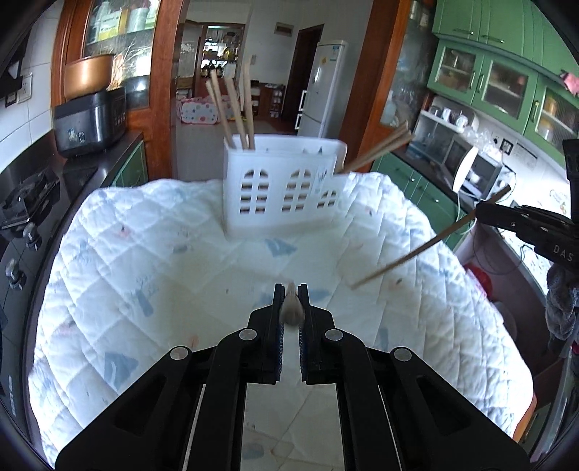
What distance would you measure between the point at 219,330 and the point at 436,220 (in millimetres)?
1131

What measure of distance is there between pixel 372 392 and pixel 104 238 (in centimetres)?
40.1

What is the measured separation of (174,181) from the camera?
0.414 m

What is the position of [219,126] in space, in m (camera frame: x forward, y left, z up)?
(3.305, 1.211, 1.805)

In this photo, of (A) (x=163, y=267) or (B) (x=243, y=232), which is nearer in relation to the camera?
(A) (x=163, y=267)

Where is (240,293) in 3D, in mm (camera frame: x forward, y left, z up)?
(268, 65, -74)

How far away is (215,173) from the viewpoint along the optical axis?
82.22 inches

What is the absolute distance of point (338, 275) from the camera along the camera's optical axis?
32.0 centimetres

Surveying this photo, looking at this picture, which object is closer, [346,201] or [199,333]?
[199,333]

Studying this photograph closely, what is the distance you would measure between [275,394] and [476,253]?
3.657 ft

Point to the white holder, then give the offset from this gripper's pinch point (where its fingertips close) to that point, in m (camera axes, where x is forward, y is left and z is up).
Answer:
(282, 188), offset (0.173, 0.012, 0.097)

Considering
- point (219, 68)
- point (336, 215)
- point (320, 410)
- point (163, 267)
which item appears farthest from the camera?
point (219, 68)

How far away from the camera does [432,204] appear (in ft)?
3.255

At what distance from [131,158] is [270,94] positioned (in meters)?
3.877

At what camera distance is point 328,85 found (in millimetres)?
1648

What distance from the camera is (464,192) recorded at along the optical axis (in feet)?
2.922

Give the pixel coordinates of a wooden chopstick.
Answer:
(291, 308)

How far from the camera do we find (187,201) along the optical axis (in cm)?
38.3

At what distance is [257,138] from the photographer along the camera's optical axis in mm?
302
